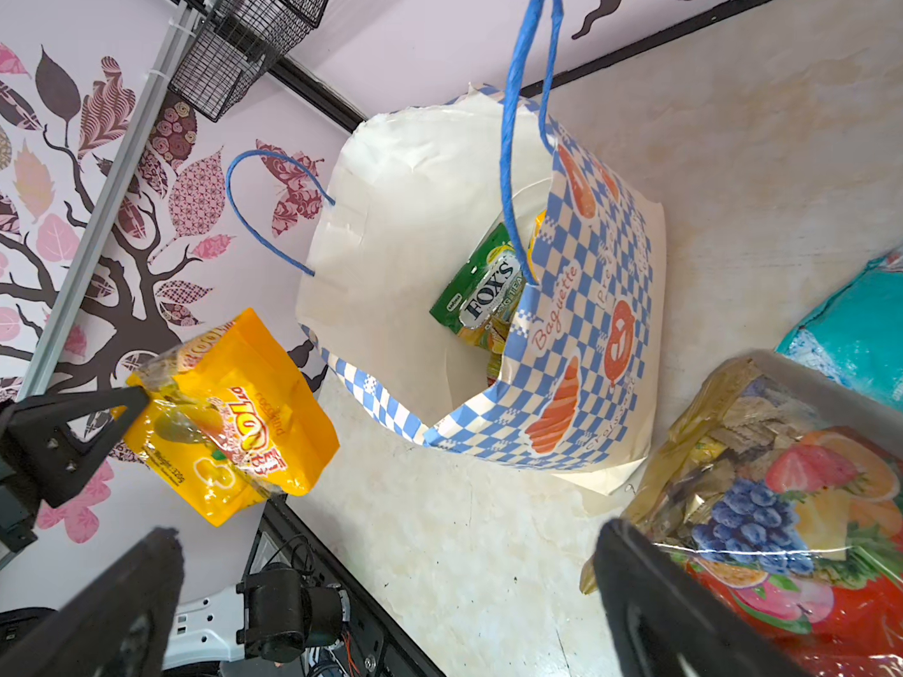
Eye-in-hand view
Operator: Is the gripper going to be short of the blue-and-white checked paper bag at column 587, row 348 even after moving 10 centimeters in the direction it points? Format: JSON
Robot: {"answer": true}
Operator: Is the gripper going to be short of the orange-yellow packet at column 230, row 421 even after moving 10 centimeters in the direction it points? Format: JSON
Robot: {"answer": true}
Operator: Is the gripper going to be short of the gold-and-red pack at column 826, row 513 even after moving 5 centimeters in the direction it points? Format: JSON
Robot: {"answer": true}
